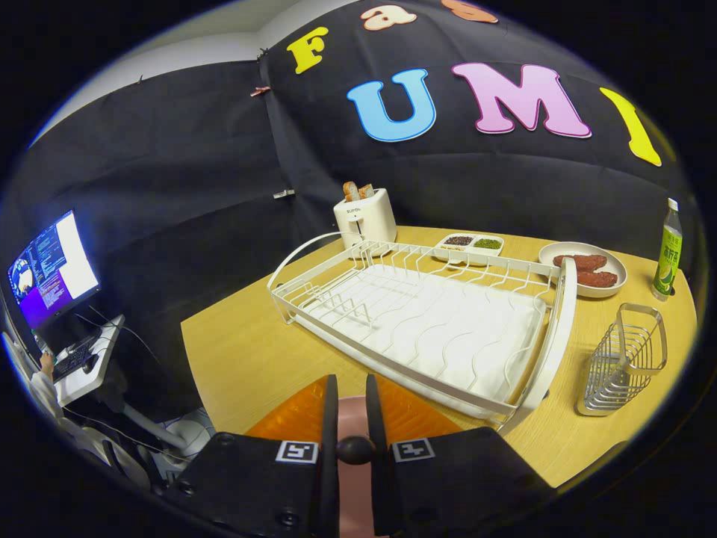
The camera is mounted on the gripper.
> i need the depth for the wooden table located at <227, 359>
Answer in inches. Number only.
14.3
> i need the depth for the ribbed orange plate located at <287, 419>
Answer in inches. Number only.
3.4
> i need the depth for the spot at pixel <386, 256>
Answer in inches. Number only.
24.8
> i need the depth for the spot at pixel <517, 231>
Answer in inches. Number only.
24.1
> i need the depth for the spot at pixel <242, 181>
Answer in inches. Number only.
36.7
